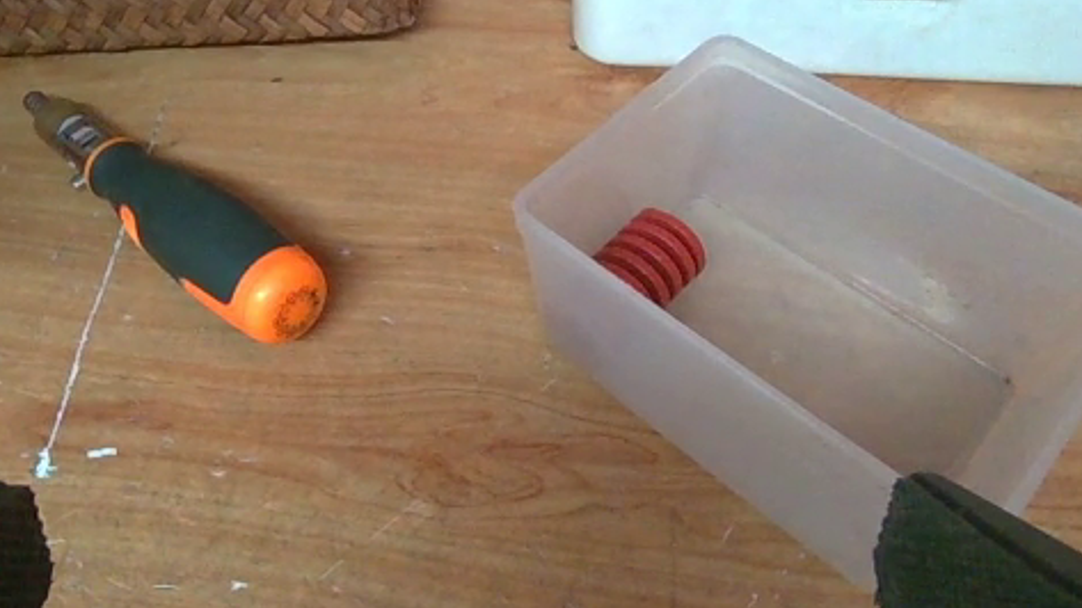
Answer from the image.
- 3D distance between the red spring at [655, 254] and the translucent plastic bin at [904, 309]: 9.2 centimeters
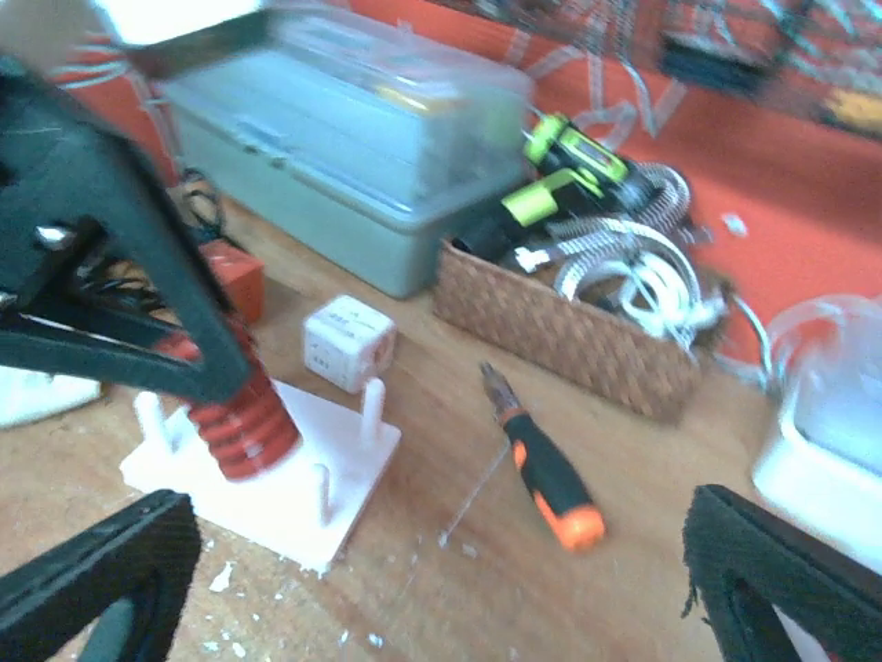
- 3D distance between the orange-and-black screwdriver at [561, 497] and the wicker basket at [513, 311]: 18.6 centimeters
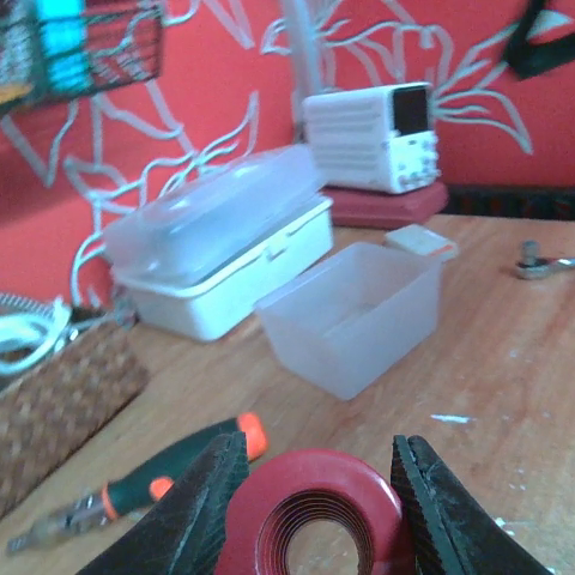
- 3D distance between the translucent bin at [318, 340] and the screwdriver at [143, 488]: 16.1 centimeters
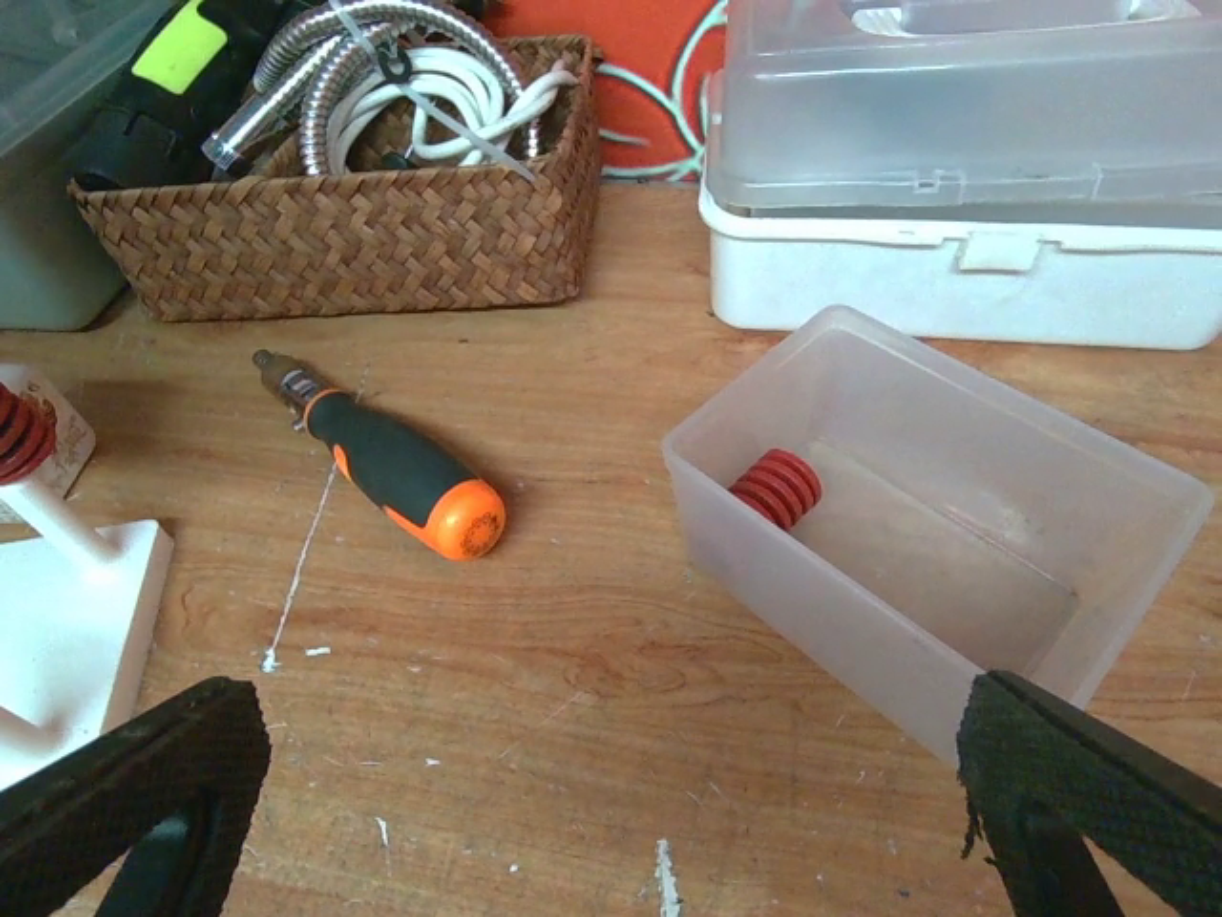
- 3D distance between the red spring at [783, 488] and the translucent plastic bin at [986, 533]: 8.9 centimeters
